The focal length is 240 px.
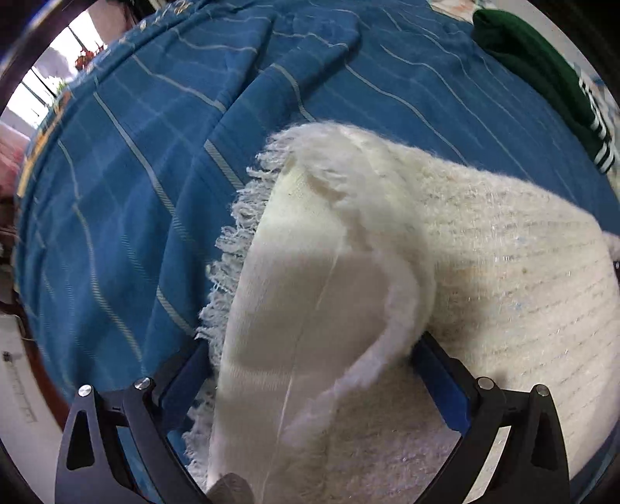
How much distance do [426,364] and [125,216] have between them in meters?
0.180

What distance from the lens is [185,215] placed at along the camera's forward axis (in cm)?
10.9

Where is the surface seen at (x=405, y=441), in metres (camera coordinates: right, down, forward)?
(0.047, 0.088, 0.087)

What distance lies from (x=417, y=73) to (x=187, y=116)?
183 mm

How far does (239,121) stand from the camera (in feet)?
0.381

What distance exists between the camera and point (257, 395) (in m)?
0.089

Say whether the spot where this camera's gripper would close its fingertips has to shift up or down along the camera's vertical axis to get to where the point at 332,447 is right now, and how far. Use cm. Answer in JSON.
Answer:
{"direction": "down", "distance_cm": 5.1}

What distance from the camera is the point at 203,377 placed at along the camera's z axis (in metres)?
0.092

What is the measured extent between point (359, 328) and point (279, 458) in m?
0.072

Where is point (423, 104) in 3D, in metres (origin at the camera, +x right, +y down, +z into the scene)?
(0.082, -0.116, 0.132)

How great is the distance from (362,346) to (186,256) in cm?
9.2

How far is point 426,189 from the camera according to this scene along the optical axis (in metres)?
0.113

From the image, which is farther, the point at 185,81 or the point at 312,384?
the point at 185,81

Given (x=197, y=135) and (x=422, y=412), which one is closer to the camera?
(x=422, y=412)

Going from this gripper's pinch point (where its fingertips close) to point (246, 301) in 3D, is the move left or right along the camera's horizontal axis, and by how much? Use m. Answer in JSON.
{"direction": "left", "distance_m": 0.026}

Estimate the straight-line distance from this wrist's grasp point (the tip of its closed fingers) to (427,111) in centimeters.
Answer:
16.6

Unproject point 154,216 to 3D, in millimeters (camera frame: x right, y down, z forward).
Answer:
(-88, -26, 112)

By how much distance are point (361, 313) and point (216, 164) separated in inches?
4.04

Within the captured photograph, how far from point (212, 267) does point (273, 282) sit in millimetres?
36

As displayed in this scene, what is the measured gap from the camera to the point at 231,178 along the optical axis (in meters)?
0.113

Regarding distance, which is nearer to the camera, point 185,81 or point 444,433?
point 444,433

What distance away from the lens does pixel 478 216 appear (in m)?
0.107

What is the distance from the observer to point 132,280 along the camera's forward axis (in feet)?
0.351

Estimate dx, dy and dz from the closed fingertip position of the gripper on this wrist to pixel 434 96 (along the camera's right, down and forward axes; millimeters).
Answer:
(97, -164, 4)

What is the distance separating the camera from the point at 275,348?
0.093 m
